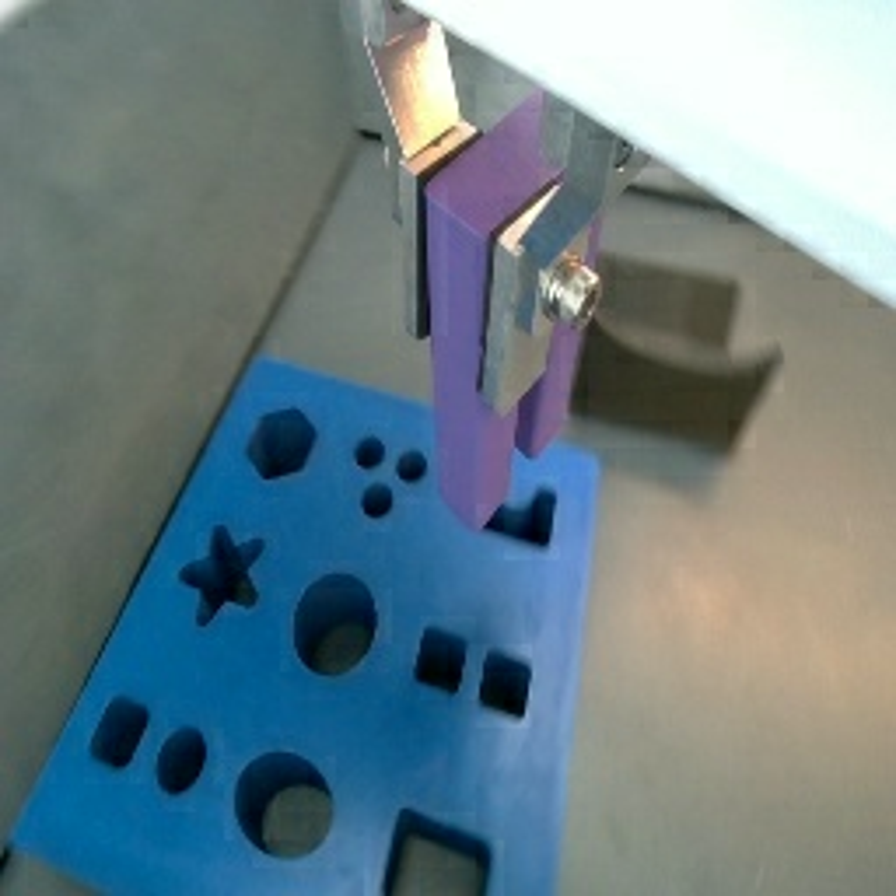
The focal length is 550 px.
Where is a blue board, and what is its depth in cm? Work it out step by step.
Position in the image: (316, 680)
Edge pixels: (119, 619), (578, 668)
Apparent size = √((578 − 119)² + (668 − 619)²) = 462 px
Physical size ≈ 23.5 cm
Distance from the camera = focal length × physical size ÷ apparent size = 550 × 23.5 ÷ 462 = 28.0 cm
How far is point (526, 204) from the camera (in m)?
0.127
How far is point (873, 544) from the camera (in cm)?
35.9
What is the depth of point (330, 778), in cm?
24.7
